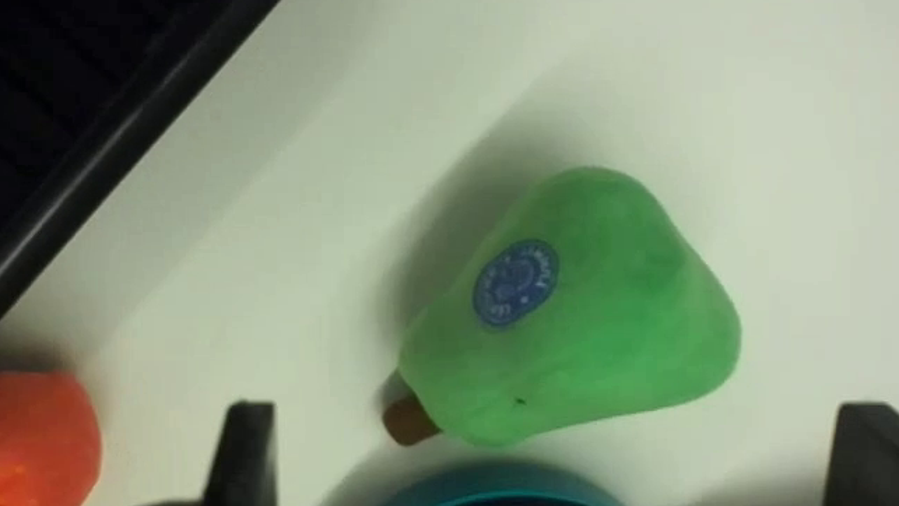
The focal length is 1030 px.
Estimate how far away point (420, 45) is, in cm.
27.2
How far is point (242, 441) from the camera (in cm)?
14.1
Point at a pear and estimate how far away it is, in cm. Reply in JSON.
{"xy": [583, 327], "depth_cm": 23.5}
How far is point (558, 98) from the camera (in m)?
0.278
